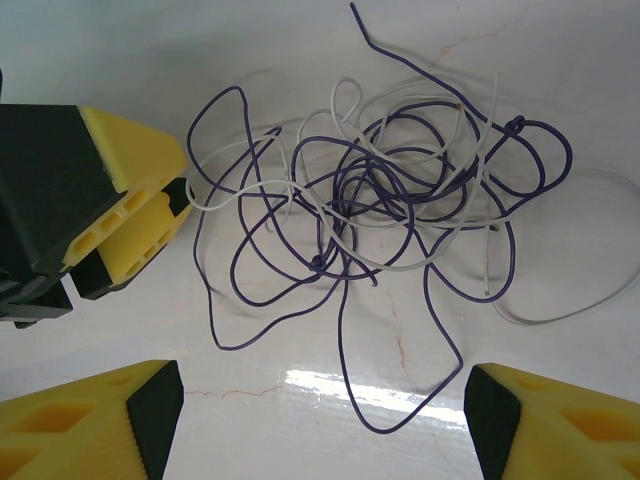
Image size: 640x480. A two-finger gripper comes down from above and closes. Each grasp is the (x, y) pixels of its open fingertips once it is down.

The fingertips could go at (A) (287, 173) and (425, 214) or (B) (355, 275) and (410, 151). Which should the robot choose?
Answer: B

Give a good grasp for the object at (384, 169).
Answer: [[317, 258], [388, 119]]

